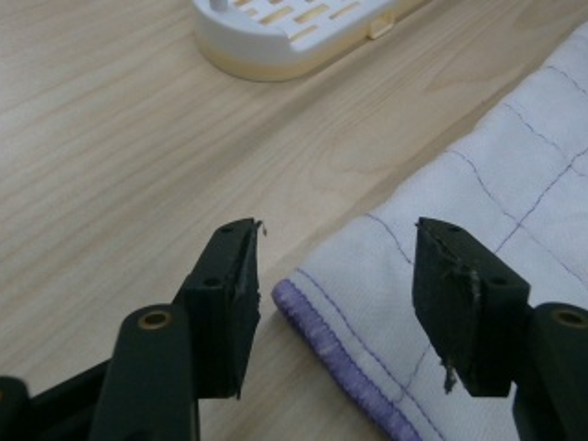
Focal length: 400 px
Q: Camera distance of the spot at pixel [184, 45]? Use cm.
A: Depth: 19.2 cm.
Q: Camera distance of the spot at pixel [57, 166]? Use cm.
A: Depth: 15.4 cm.
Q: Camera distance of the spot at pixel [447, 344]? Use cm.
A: Depth: 8.2 cm.
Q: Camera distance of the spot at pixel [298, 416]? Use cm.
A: Depth: 12.0 cm.
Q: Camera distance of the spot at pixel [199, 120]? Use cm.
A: Depth: 17.1 cm.
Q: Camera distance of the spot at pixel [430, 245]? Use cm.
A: Depth: 9.0 cm.
